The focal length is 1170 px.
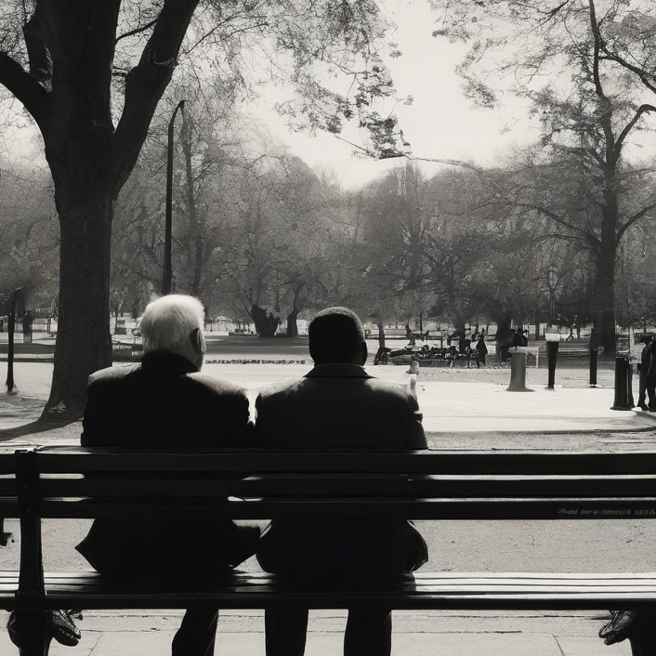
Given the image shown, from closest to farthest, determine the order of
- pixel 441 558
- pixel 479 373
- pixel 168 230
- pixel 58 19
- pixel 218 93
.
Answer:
pixel 441 558
pixel 58 19
pixel 218 93
pixel 168 230
pixel 479 373

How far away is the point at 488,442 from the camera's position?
42.3 ft

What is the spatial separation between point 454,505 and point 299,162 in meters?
60.5

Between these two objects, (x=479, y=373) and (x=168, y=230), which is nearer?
(x=168, y=230)

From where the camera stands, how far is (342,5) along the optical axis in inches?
673

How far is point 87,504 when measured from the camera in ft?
12.3

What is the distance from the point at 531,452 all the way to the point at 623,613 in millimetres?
710

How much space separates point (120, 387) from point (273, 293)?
227 feet

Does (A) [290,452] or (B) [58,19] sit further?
(B) [58,19]

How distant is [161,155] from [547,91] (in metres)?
24.9

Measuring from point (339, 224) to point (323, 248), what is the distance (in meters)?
4.50

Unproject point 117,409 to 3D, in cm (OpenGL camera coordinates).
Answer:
(-73, -28, -404)

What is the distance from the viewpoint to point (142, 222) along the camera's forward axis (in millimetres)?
52868

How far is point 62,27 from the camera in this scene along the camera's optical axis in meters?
15.2

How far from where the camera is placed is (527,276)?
2151 inches

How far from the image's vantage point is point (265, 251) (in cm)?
6104

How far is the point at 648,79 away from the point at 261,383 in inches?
594

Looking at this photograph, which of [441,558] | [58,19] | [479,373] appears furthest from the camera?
[479,373]

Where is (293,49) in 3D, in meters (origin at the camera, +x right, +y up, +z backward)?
(-0.53, 4.23, -17.83)

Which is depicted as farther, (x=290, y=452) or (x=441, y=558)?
(x=441, y=558)

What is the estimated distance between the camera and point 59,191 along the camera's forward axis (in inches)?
615

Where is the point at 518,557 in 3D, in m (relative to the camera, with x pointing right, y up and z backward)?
(1.17, -1.41, -7.21)

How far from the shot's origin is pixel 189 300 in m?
4.27
